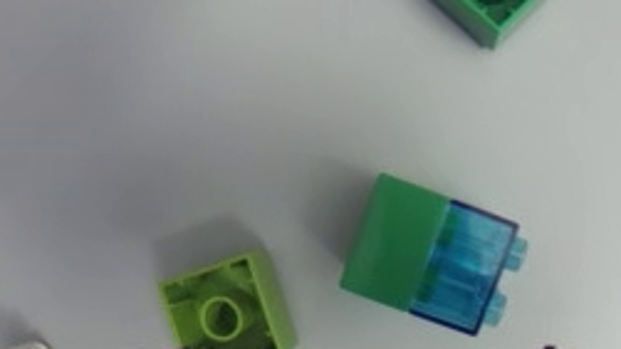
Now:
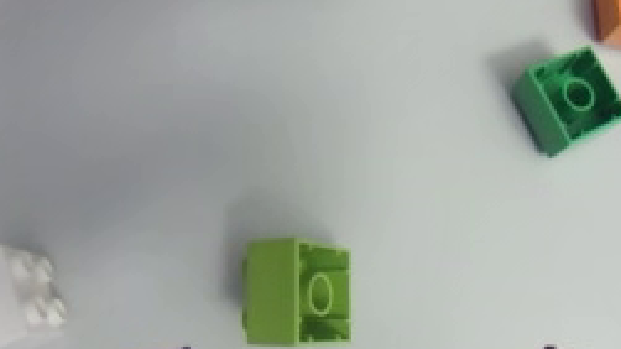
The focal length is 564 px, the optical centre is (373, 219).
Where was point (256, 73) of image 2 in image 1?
[147, 85]
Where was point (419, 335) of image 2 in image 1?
hidden
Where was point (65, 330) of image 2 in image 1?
out of view
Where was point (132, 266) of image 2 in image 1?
[109, 322]
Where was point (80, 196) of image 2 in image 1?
[44, 273]
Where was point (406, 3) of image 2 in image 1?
out of view
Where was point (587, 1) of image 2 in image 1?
out of view
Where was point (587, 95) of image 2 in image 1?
out of view
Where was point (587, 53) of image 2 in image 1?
out of view
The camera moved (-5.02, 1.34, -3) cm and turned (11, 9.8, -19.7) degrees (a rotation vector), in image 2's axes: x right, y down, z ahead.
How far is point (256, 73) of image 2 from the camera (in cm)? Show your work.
In image 1: (147, 85)
Lens distortion: too large to triangulate
Depth ≈ 20.6 cm
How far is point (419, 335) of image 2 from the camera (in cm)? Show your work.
In image 1: hidden, so can't triangulate
Depth ≈ 19.4 cm
